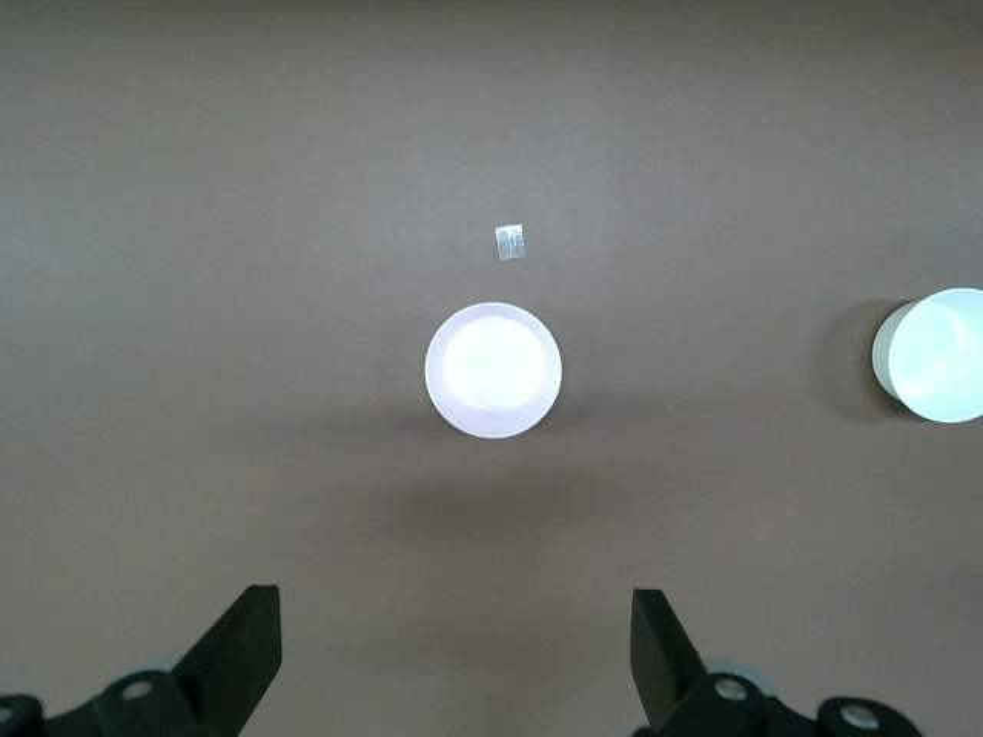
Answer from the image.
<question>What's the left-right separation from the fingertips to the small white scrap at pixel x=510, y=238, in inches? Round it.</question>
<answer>About 1 in right.</answer>
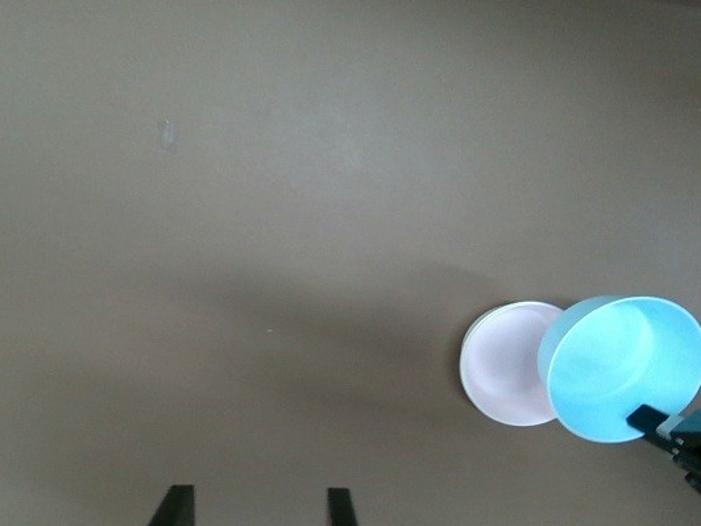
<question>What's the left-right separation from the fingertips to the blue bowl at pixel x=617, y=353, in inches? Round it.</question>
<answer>About 12 in right.</answer>
